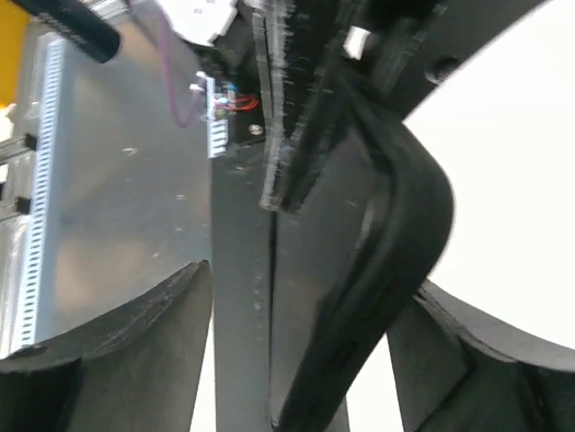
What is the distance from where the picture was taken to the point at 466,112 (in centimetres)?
47.3

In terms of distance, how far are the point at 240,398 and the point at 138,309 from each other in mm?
444

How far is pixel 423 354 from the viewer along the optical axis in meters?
0.100

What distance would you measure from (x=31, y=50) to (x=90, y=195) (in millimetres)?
403

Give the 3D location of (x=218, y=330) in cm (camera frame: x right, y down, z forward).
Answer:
(-8.6, 14.3, 53.4)

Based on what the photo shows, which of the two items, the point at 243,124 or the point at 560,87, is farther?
the point at 243,124

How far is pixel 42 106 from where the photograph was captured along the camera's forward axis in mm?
813

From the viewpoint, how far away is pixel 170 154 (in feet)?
2.118

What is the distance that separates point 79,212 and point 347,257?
713 millimetres

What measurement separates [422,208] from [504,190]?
414 millimetres

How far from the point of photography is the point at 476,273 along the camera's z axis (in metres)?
0.424

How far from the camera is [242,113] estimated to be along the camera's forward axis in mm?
595

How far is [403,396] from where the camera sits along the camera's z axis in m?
0.118

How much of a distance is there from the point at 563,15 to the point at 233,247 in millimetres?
465

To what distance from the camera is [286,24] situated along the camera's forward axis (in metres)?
0.115

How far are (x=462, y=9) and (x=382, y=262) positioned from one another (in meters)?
0.072

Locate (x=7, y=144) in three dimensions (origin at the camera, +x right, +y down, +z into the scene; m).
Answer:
(-0.518, -0.133, 0.798)

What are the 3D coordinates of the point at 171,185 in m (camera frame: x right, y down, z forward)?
(-0.169, -0.044, 0.628)

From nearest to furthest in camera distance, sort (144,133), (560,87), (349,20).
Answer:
(349,20) < (560,87) < (144,133)

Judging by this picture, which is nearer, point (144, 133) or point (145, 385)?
point (145, 385)

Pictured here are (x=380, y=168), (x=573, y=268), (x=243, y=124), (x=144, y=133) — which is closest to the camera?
(x=380, y=168)

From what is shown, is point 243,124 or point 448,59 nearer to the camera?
point 448,59

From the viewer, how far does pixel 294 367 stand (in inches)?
3.75
